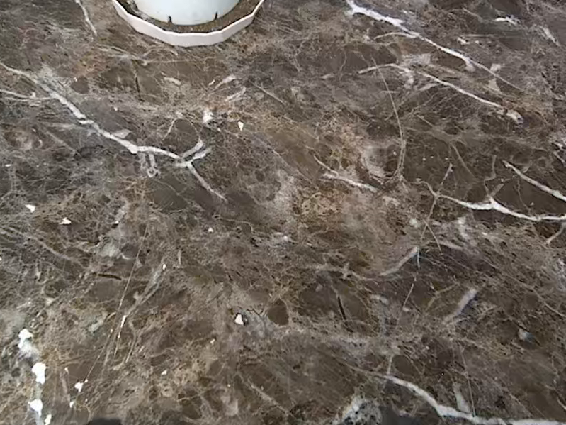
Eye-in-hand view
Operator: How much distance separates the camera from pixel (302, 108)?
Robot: 440 mm
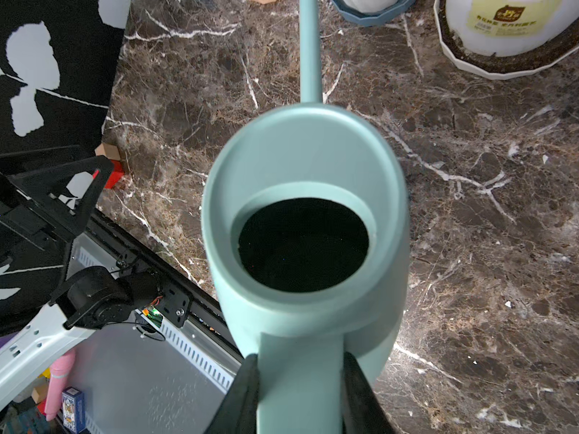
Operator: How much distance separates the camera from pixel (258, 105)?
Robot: 402 mm
